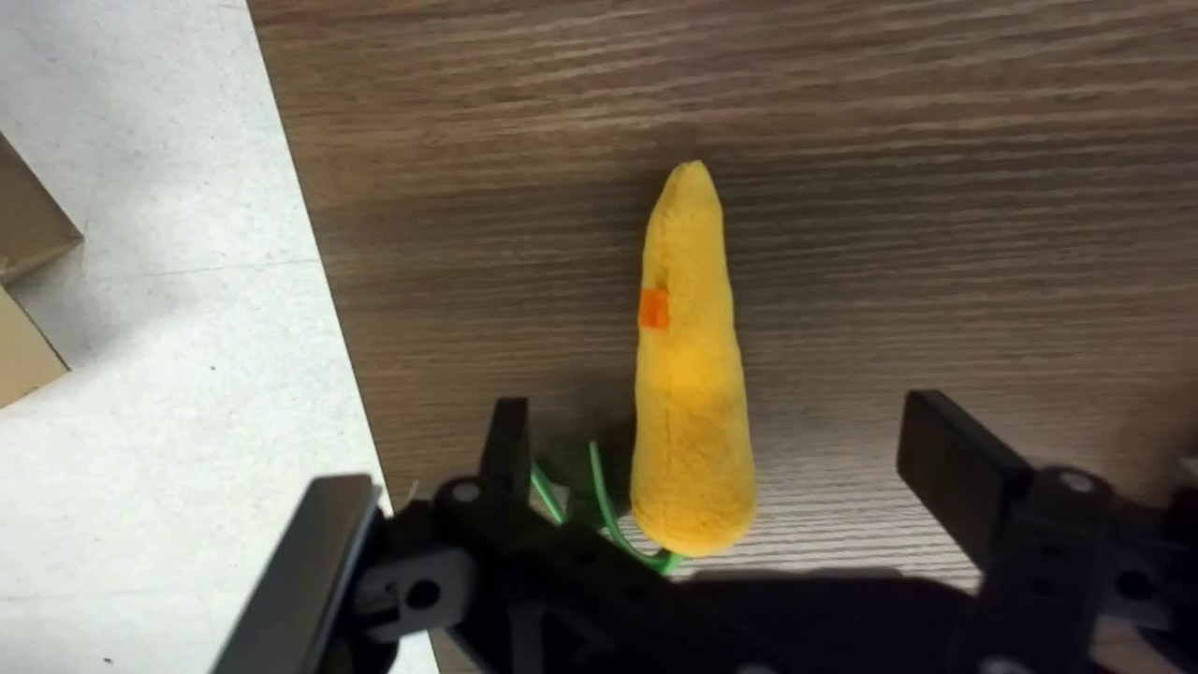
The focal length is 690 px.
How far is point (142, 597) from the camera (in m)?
1.32
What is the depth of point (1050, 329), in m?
0.21
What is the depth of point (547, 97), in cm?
18.8
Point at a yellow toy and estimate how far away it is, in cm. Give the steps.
Pixel: (693, 392)
Opposite edges: (644, 235), (683, 560)
Span in the image = sqrt((683 - 644)^2 + (560 - 235)^2) = 327 px
Physical span ≈ 8.6 cm
Distance = focal length * physical span / span in the image = 690 * 8.6 / 327 = 18.1 cm
